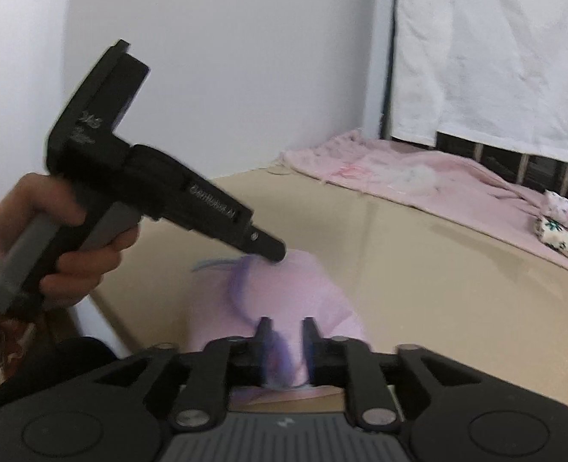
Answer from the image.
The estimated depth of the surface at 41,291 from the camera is 6.0 inches.
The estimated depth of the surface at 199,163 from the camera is 22.8 inches.
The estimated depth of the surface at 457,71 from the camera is 25.3 inches.
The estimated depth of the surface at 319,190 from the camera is 23.5 inches.
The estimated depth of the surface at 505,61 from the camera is 21.9 inches.
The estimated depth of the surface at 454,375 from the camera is 2.8 inches.
